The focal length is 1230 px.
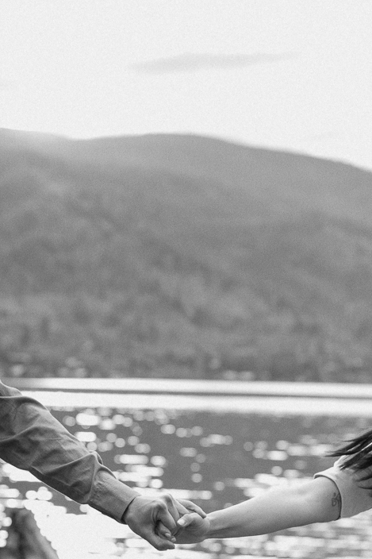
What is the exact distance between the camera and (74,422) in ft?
238

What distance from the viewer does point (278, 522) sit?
328cm

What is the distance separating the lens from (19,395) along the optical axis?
336cm

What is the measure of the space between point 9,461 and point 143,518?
0.42 m

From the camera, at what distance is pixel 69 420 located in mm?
74206

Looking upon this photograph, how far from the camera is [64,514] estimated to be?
107 ft

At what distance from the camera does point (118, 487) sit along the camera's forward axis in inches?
134

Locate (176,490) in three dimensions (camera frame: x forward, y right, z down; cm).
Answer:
(3611, -28, 624)

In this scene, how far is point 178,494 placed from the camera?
110 ft

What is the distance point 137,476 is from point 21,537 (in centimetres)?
2885

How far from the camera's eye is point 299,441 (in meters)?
66.7

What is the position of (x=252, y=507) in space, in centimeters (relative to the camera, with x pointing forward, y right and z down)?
(332, 18, 62)

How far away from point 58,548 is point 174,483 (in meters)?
13.9

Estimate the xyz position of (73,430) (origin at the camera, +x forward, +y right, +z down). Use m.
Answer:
(64.35, -5.94, 7.96)

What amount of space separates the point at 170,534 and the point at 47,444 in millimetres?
542

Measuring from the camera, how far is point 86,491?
11.0 ft
